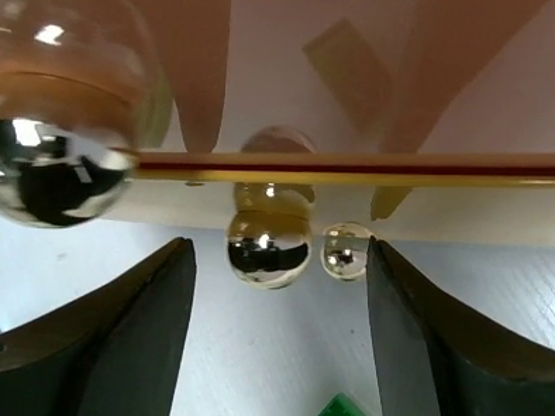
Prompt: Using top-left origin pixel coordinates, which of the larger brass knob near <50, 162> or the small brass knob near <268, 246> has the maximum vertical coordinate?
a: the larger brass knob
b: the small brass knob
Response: b

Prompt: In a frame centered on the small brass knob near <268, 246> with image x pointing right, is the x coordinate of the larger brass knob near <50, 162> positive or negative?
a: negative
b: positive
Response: a

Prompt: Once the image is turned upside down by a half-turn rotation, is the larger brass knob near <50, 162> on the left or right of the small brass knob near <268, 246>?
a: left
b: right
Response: b

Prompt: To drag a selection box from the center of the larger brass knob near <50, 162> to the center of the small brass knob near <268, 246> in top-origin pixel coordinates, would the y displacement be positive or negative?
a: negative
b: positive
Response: b

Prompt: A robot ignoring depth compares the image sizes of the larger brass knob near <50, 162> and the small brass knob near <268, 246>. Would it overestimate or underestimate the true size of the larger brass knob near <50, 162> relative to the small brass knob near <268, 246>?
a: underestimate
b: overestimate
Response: b

